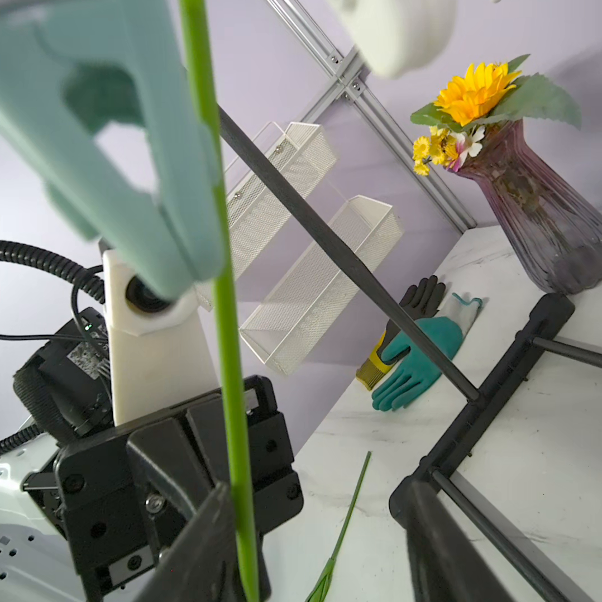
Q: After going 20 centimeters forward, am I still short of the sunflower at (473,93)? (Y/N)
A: Y
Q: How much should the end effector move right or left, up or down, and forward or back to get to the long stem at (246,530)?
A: Left 2.1 centimeters, down 1.7 centimeters and forward 0.5 centimeters
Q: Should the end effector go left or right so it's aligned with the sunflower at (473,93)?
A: Right
